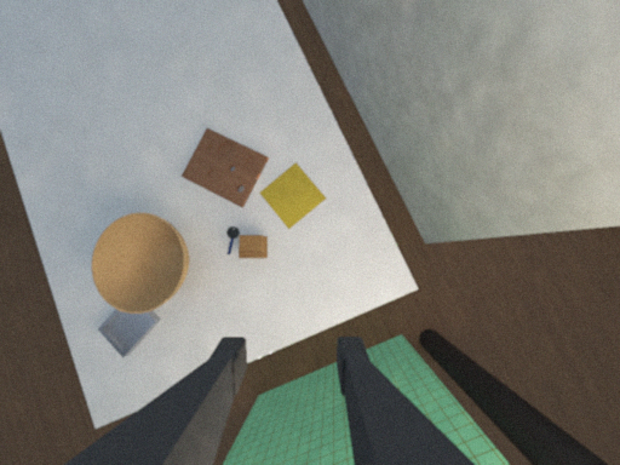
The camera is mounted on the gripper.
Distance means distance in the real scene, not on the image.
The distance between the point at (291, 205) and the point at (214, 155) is 0.180 m.
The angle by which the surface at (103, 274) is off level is 70 deg.
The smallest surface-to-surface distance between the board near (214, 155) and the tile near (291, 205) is 0.015 m.
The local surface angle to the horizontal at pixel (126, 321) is 0 deg.
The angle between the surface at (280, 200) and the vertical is 90 deg.
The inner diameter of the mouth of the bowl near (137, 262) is 0.160 m.
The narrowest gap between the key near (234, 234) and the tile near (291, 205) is 0.075 m.
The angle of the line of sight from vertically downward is 7 deg.
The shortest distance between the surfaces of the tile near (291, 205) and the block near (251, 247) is 0.039 m.
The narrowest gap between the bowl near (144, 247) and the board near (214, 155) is 0.095 m.
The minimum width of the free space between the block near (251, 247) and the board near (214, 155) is 0.055 m.
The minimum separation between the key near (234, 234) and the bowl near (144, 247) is 0.066 m.
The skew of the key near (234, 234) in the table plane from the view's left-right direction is 70 deg.
